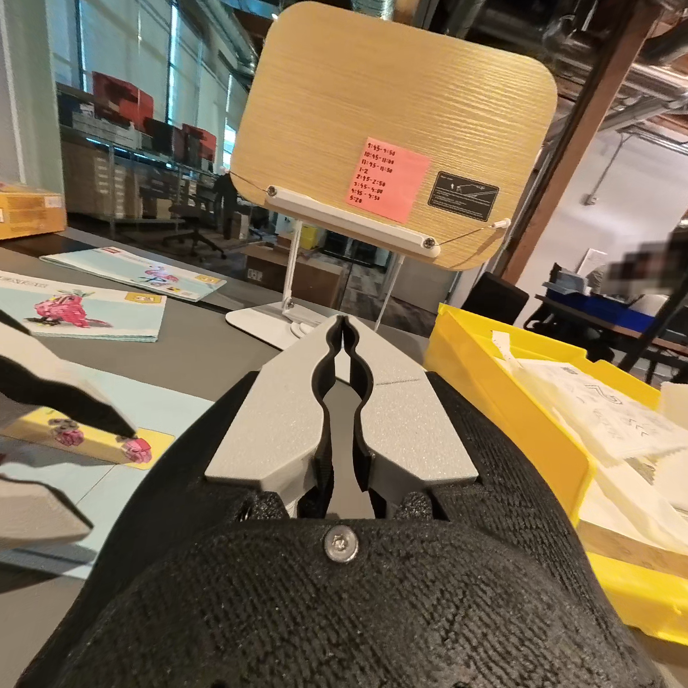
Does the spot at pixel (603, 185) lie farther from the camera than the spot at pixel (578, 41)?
yes
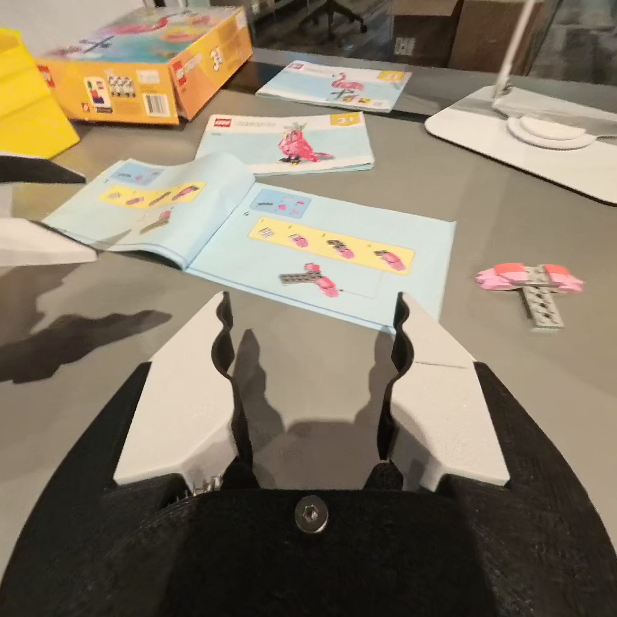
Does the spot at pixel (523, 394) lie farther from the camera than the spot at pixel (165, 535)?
yes
